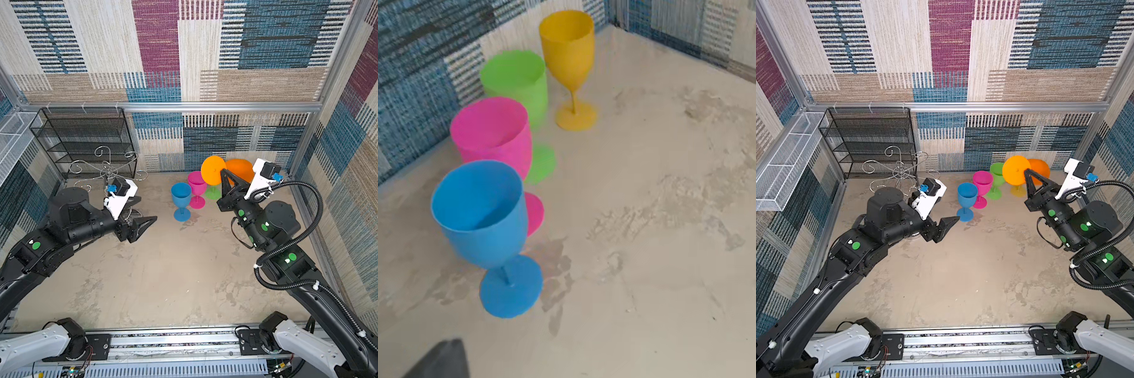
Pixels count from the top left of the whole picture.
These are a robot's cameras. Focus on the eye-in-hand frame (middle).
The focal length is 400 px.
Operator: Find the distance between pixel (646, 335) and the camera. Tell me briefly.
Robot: Around 47 cm.
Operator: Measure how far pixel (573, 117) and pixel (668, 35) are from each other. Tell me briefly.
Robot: Straight line: 34 cm.
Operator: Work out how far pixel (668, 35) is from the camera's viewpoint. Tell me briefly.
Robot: 85 cm, roughly.
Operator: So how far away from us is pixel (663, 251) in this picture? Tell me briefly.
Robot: Depth: 53 cm.
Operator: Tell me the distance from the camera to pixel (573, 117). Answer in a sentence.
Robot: The depth is 69 cm.
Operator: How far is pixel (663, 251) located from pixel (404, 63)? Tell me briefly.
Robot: ~45 cm
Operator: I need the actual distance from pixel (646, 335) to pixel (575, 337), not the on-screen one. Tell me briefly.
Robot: 8 cm
